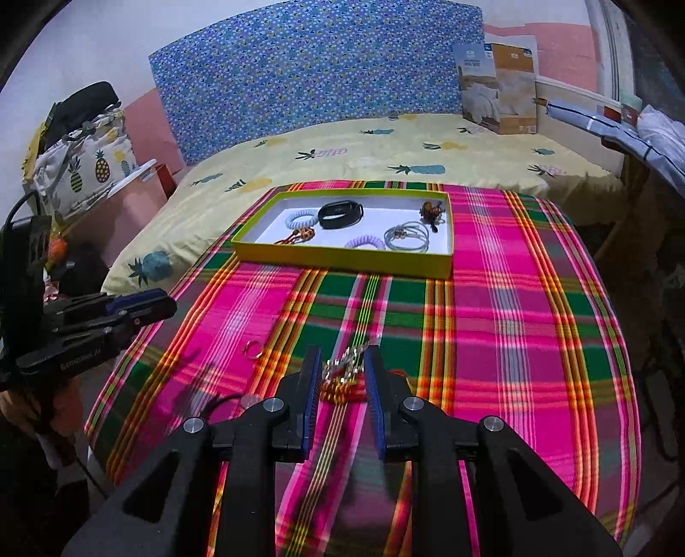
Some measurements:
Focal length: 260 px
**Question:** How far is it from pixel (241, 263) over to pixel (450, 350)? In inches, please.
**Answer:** 11.3 in

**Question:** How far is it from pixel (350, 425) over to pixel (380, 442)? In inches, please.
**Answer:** 4.8 in

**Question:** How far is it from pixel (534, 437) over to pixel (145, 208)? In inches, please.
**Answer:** 52.4 in

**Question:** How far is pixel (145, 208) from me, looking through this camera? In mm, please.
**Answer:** 882 mm

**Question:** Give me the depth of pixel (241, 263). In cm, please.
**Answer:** 34.9 cm

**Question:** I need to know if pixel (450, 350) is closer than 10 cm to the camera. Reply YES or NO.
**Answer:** NO

